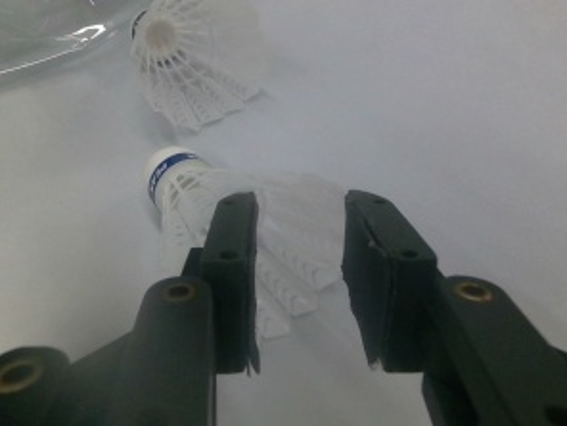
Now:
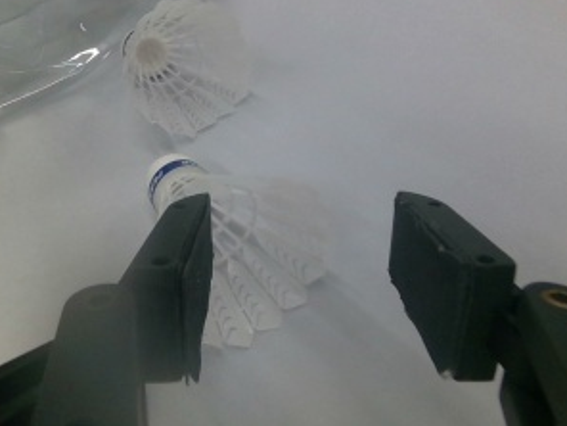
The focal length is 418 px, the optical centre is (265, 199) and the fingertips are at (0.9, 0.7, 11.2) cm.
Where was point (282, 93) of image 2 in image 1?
[294, 93]
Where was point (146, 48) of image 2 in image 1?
[157, 31]
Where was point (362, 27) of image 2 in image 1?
[382, 32]
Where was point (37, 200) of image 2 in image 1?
[25, 179]
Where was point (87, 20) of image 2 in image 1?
out of view
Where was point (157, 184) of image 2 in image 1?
[161, 176]
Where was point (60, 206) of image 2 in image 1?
[49, 188]
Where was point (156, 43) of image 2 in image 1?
[168, 26]
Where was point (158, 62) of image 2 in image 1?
[167, 47]
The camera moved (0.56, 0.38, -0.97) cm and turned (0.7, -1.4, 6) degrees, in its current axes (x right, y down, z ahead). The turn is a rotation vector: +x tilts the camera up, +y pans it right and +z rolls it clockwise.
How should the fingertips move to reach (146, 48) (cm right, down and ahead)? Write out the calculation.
Match in image 1: (157, 31)
Lens distortion: small
Corrected for the turn = (157, 31) rotated by (-0.7, 1.4, -6) degrees = (152, 49)
Disparity in x = 152 - 146 = 6 px, too small to triangulate
Depth ≈ 20.5 cm
Right of the camera = (x - centre x) × depth / focal length = (146 - 265) × 20.5 / 418 = -5.8 cm
Down from the camera = (y - centre y) × depth / focal length = (48 - 199) × 20.5 / 418 = -7.4 cm
From the fingertips = (right, down, depth) - fingertips = (-5.8, -7.4, 20.5) - (0.9, 0.7, 11.2) = (-6.7, -8.1, 9.3) cm
Would the fingertips close on that exact spot? no
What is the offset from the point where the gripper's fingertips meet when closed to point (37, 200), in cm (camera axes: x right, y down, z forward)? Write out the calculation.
Match in image 1: (25, 179)
Lens distortion: small
Corrected for the turn = (25, 179) rotated by (-0.7, 1.4, -6) degrees = (38, 209)
Disparity in y = 209 - 200 = 9 px, too small to triangulate
Depth ≈ 20.1 cm
Right of the camera = (x - centre x) × depth / focal length = (37 - 265) × 20.1 / 418 = -11.0 cm
Down from the camera = (y - centre y) × depth / focal length = (200 - 199) × 20.1 / 418 = 0.0 cm
From the fingertips = (right, down, depth) - fingertips = (-11.0, 0.0, 20.1) - (0.9, 0.7, 11.2) = (-11.9, -0.7, 8.9) cm
Would the fingertips close on that exact spot? no
